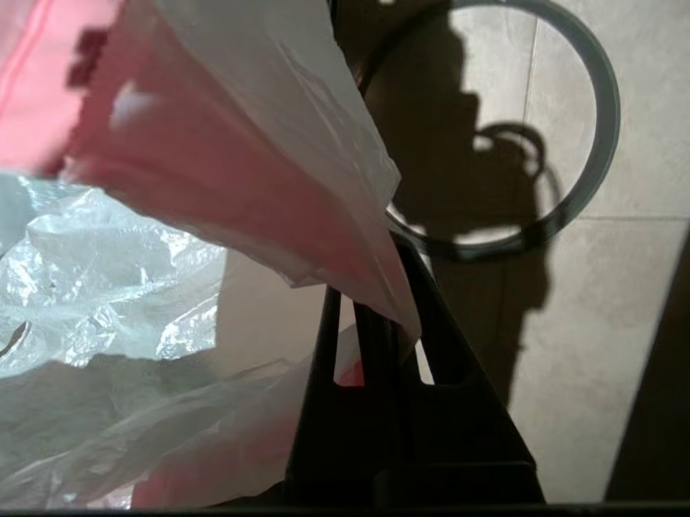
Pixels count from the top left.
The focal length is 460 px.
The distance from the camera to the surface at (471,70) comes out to 17.1 inches.
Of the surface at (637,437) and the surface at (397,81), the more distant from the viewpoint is the surface at (637,437).
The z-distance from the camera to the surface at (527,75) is 17.0 inches.
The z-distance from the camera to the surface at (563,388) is 22.2 inches.
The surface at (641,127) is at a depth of 17.3 inches.
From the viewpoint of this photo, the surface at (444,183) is 18.9 inches away.
